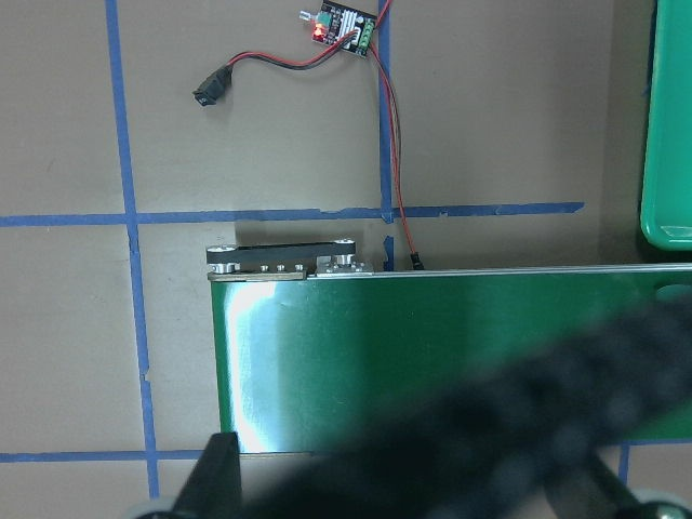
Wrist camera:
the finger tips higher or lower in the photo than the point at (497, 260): lower
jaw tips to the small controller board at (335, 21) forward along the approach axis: 308 millimetres
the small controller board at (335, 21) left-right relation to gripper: left
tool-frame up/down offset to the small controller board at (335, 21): up: 235 millimetres
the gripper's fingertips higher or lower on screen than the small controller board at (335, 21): lower
